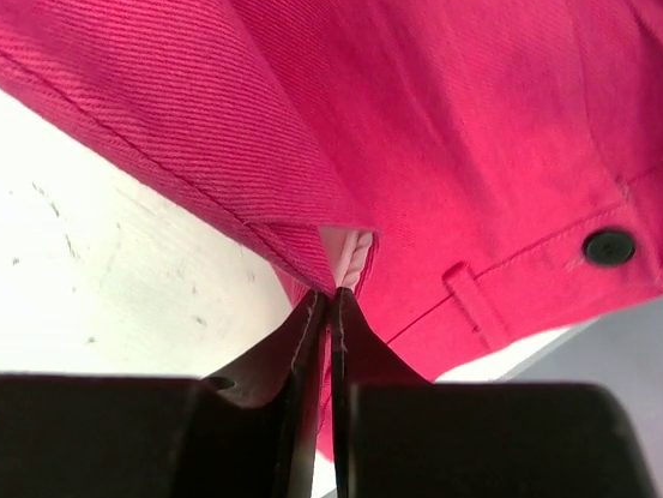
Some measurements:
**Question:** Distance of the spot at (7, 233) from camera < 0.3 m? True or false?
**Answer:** True

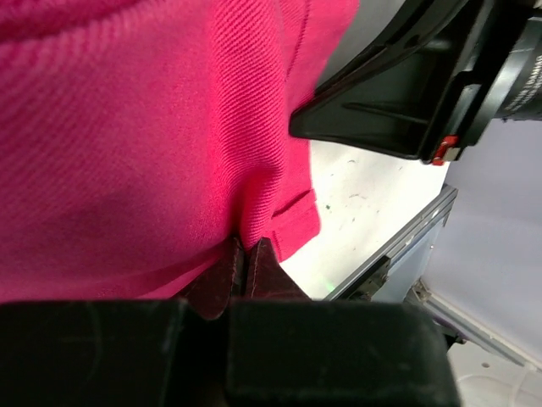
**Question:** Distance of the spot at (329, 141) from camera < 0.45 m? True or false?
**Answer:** True

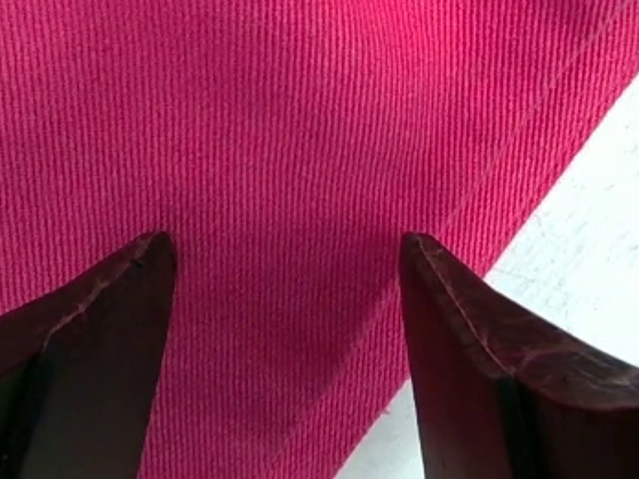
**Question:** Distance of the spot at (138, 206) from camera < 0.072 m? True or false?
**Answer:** False

